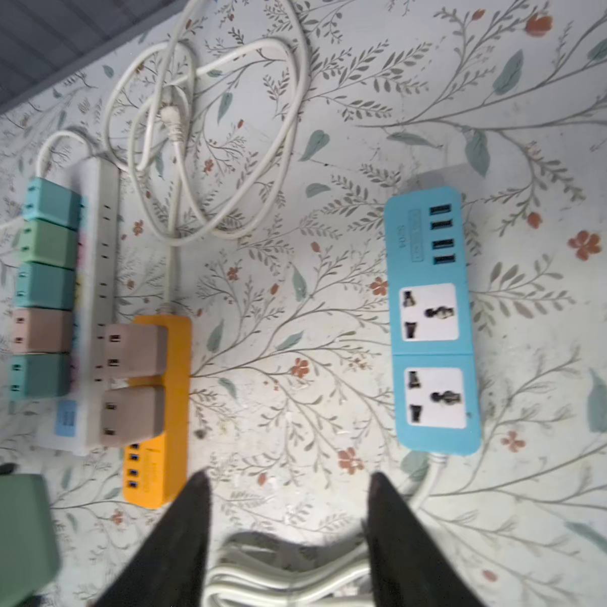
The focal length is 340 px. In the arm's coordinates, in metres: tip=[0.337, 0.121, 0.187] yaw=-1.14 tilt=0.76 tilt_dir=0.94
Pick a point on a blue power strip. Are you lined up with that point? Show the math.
Blue power strip: at (431, 320)
Going straight down, the gripper lands at: (393, 414)
Error right in the image ≈ 0.032 m
Error up in the image ≈ 0.061 m
Image right, in the arm's axes = (cos(yaw), sin(yaw)) = (cos(-1.14), sin(-1.14)) = (0.418, -0.909)
Image up, in the arm's axes = (-sin(yaw), cos(yaw)) = (0.909, 0.418)
Move = error right × image right + error up × image up = 0.032 × (0.418, -0.909) + 0.061 × (0.909, 0.418) = (0.069, -0.004) m
Target = tip + move = (0.337, 0.121) + (0.069, -0.004) = (0.406, 0.117) m
Length of the move = √(0.069² + (-0.004)²) = 0.069 m
Lined up (within 0.02 m)? 0.069 ≥ 0.02, so no
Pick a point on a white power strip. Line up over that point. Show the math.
White power strip: at (102, 253)
Going straight down, the gripper lands at: (393, 414)
Error right in the image ≈ -0.305 m
Error up in the image ≈ 0.147 m
Image right, in the arm's axes = (cos(yaw), sin(yaw)) = (cos(-1.14), sin(-1.14)) = (0.418, -0.909)
Image up, in the arm's axes = (-sin(yaw), cos(yaw)) = (0.909, 0.418)
Move = error right × image right + error up × image up = -0.305 × (0.418, -0.909) + 0.147 × (0.909, 0.418) = (0.006, 0.339) m
Target = tip + move = (0.337, 0.121) + (0.006, 0.339) = (0.343, 0.460) m
Length of the move = √(0.006² + 0.339²) = 0.339 m
Lined up before the move (within 0.02 m)? 0.339 ≥ 0.02, so no
